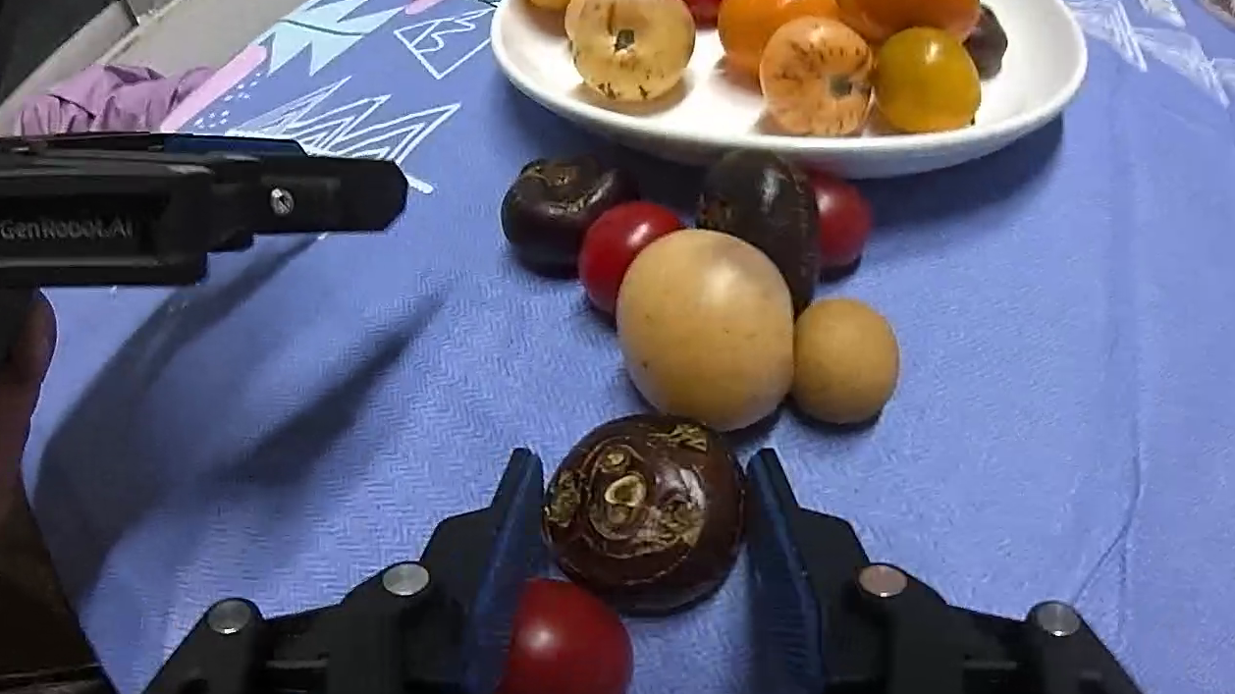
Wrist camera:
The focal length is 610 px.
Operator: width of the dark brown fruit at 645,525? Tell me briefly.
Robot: Looks like 3.9 centimetres.
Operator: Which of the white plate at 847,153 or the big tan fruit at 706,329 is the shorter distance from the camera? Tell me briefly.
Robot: I'd say the big tan fruit.
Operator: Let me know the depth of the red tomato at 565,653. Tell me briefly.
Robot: Looks like 9.2 centimetres.
